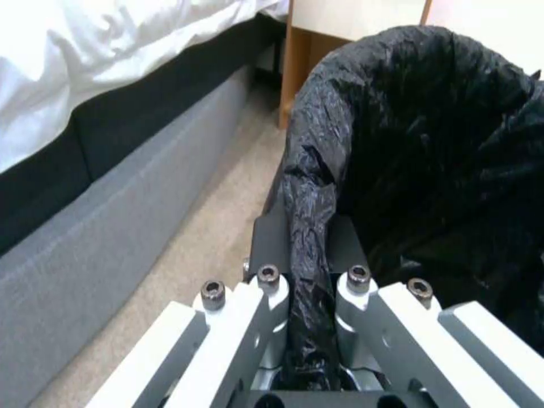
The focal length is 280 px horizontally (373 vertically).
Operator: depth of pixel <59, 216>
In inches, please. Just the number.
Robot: 15.5
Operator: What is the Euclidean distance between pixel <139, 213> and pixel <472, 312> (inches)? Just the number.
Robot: 21.5
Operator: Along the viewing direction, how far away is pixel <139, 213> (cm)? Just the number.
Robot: 52.6
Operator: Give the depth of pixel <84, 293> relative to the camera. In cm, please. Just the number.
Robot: 44.5
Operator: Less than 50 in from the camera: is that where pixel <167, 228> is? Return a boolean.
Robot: True
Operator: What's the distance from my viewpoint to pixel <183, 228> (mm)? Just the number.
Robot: 679
